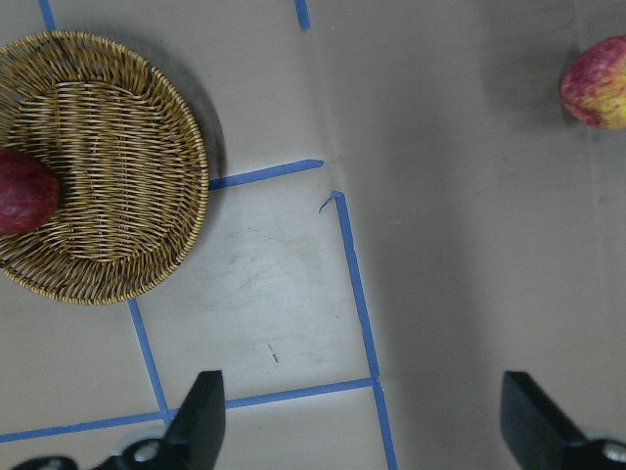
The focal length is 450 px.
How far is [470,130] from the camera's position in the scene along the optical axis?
1.377 feet

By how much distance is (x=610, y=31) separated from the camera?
39.9cm

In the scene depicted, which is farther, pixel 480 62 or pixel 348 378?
pixel 348 378

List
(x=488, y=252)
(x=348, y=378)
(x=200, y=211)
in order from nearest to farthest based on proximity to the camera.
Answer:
1. (x=200, y=211)
2. (x=488, y=252)
3. (x=348, y=378)

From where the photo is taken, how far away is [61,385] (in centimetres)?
49.4

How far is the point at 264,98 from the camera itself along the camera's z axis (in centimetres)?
42.4

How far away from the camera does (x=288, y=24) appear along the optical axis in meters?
0.410

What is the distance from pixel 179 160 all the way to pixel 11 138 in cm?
16.6

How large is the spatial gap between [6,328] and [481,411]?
1.684 feet

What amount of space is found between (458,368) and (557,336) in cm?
10.3

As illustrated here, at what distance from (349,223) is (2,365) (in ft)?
1.345

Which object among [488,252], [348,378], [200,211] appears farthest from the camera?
[348,378]

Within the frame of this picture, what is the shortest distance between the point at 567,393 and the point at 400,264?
0.221 metres

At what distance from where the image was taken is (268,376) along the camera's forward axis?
47.8 centimetres

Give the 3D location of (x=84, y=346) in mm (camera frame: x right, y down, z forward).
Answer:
(-249, 120, 483)

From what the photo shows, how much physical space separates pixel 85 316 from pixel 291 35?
1.158ft

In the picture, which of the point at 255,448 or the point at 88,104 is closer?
the point at 88,104

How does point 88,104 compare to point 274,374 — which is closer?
point 88,104

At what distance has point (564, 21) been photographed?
0.398 meters

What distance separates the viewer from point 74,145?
17.17 inches

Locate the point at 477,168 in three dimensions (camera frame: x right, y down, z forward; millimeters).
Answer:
(151, -61, 426)

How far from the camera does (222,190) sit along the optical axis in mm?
443

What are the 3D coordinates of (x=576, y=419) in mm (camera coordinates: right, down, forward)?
(270, 193, 470)
